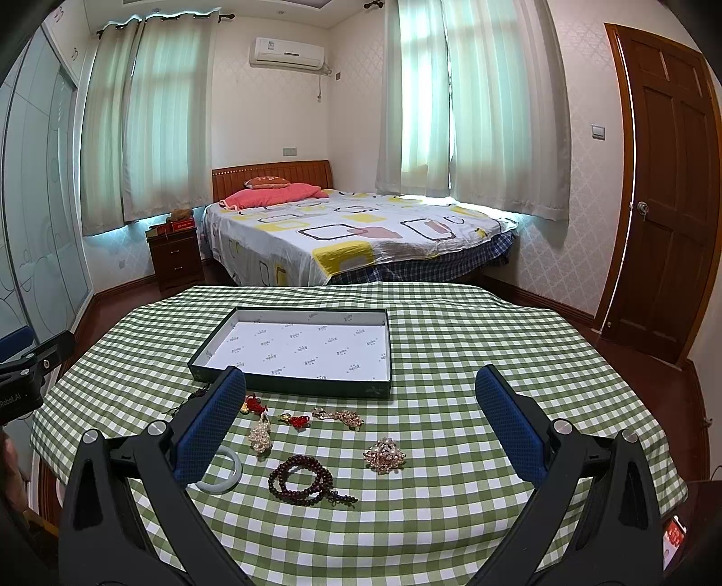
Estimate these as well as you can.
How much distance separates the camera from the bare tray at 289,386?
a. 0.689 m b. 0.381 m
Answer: b
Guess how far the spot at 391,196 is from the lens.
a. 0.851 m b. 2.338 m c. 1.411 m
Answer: b
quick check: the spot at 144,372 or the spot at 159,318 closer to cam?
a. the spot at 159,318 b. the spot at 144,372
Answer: b
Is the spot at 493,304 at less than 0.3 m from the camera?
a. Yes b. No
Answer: b
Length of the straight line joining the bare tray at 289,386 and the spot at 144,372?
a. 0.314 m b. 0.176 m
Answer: a
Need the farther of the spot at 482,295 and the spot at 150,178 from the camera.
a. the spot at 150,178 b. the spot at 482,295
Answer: a
